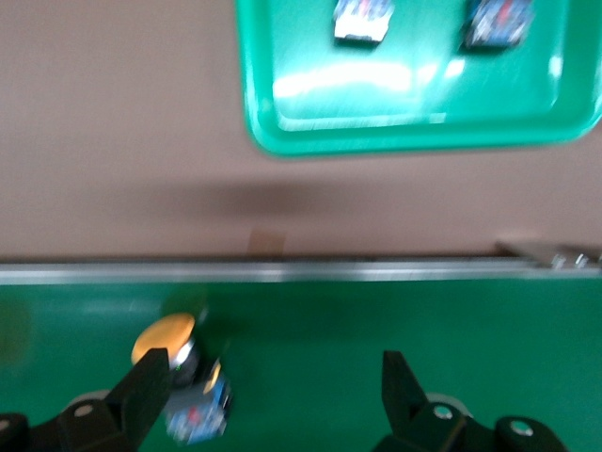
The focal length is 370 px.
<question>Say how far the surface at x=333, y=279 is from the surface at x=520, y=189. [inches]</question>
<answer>6.9</answer>
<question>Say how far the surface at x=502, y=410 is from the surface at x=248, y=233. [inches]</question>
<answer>9.0</answer>
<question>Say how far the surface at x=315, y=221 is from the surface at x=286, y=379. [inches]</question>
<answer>4.8</answer>
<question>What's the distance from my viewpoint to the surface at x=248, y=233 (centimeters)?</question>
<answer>30.3</answer>
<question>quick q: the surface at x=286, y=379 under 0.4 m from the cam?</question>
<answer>Yes</answer>
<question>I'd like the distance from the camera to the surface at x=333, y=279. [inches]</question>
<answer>9.3</answer>
